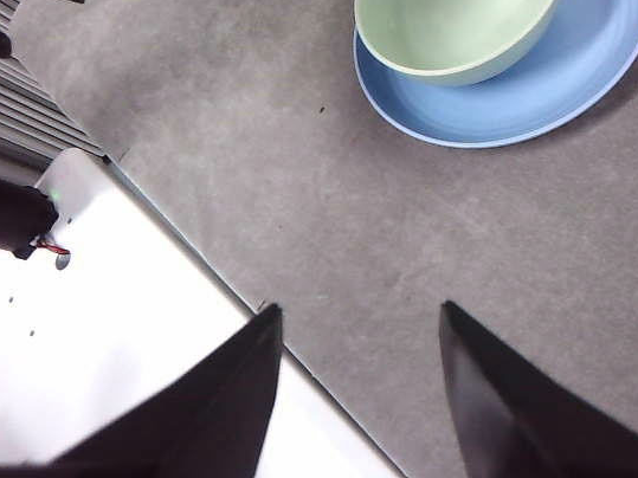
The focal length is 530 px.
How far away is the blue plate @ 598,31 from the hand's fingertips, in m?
0.302 meters

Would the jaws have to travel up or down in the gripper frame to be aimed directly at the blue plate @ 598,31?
up

